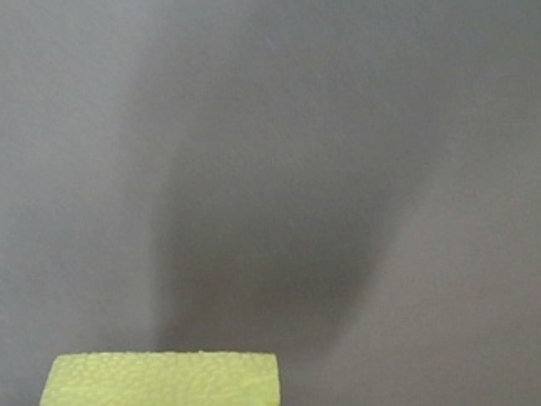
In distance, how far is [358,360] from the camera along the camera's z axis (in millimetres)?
253

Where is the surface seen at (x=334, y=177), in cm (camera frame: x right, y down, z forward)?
(2.2, -0.9, 23.6)

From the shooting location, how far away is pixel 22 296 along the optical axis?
225 millimetres

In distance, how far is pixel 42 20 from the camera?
0.680 feet

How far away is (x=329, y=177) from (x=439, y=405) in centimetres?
10.5

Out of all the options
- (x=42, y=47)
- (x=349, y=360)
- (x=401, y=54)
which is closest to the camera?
(x=42, y=47)

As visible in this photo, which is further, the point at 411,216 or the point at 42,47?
the point at 411,216

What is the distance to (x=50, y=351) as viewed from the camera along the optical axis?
0.758ft

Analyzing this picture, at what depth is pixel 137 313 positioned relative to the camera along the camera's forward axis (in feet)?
0.77

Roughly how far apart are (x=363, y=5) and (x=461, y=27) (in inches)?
1.41

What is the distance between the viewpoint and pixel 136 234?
22.8cm

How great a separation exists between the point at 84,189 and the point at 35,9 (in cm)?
6.2

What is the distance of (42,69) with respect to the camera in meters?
0.21

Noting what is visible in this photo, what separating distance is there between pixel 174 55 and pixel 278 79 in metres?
0.04

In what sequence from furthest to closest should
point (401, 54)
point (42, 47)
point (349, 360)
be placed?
1. point (349, 360)
2. point (401, 54)
3. point (42, 47)

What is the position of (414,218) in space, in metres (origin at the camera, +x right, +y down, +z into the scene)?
(0.052, 0.006, 0.244)

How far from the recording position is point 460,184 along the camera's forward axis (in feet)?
0.80

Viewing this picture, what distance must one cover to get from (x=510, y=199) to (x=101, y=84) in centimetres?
15.4

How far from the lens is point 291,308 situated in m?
0.24

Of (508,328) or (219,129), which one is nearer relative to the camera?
(219,129)

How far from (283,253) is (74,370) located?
102mm

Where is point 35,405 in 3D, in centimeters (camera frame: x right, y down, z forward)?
(-8.9, 7.6, 23.4)
